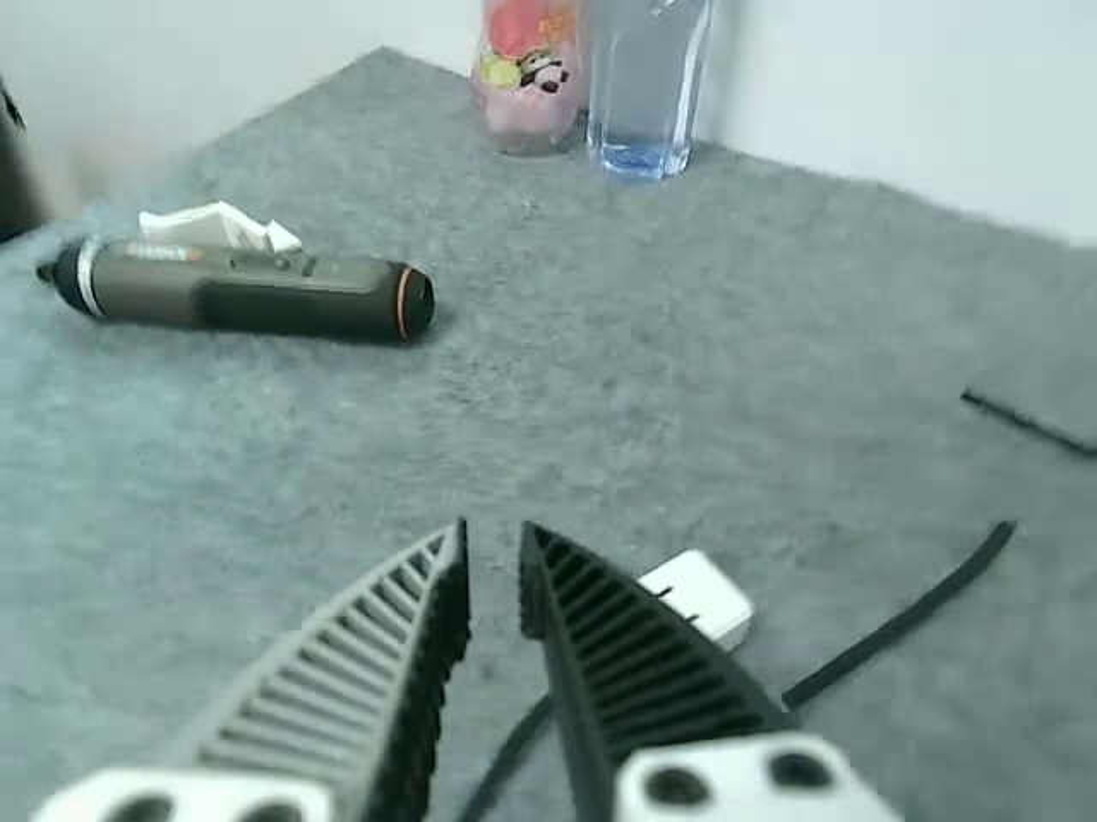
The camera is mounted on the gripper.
point-to-point distance the dark electric screwdriver seen at (x=155, y=283)–the white plug seen at (x=688, y=581): 25.0 cm
required jaw opening for the dark electric screwdriver: 3.4 cm
measured depth of the white plug seen at (x=688, y=581): 24.5 cm
